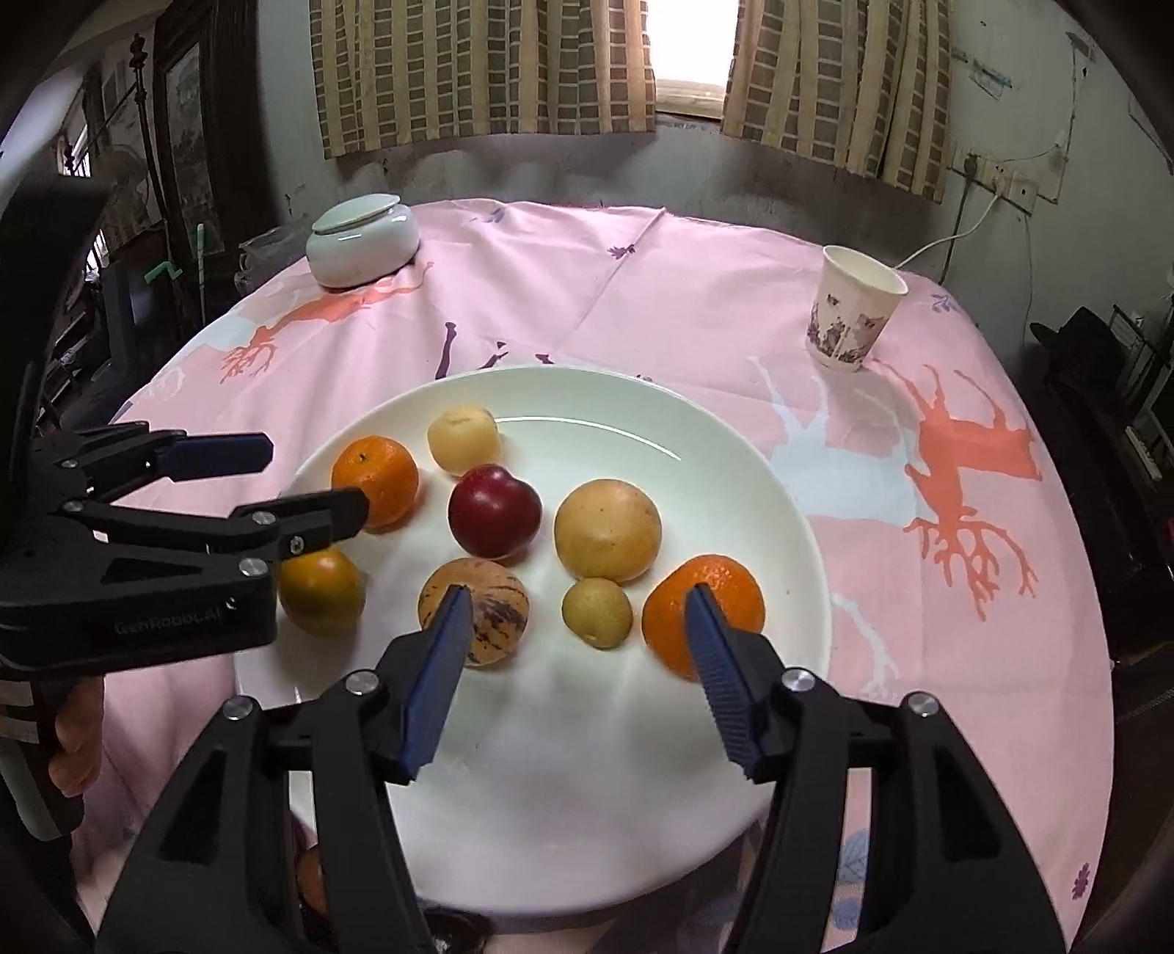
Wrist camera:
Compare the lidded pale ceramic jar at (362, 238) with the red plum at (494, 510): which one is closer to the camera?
red plum
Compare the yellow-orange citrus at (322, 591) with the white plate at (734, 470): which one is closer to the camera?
yellow-orange citrus
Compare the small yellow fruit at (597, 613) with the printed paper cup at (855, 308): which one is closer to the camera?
small yellow fruit
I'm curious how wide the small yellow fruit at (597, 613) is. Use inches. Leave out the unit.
1.2
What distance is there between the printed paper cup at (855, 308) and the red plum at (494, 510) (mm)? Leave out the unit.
276
